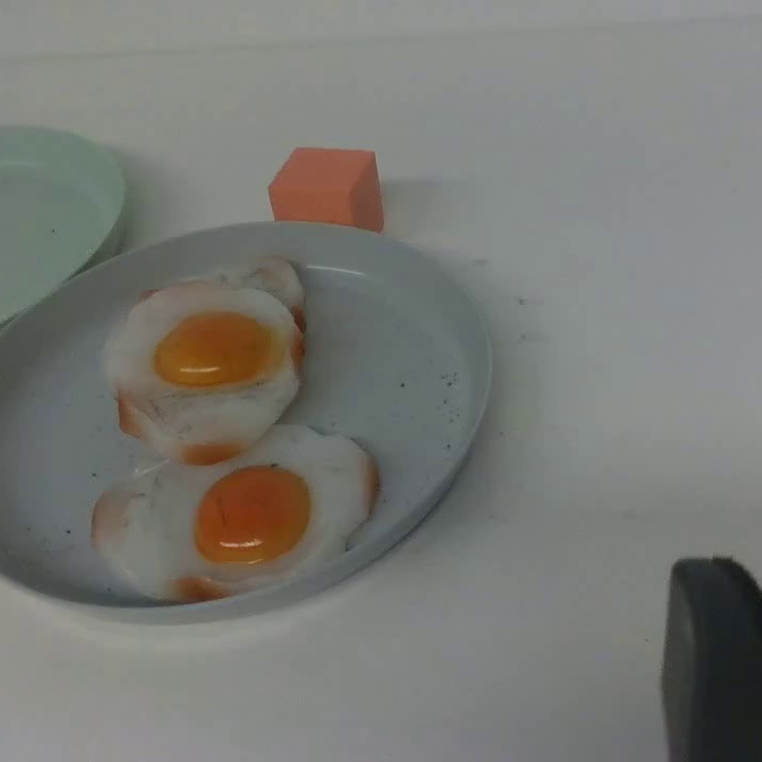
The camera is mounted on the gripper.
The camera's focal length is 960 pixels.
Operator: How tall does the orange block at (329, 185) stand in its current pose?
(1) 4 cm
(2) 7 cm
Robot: 1
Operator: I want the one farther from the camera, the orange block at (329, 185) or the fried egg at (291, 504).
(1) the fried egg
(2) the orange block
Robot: 2
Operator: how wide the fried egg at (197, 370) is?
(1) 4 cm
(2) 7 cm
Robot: 2
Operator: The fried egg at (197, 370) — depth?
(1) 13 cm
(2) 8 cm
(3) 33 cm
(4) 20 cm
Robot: 3
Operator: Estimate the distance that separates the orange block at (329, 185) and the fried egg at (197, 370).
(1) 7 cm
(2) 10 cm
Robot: 2
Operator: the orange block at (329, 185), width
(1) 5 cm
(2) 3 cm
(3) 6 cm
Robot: 1
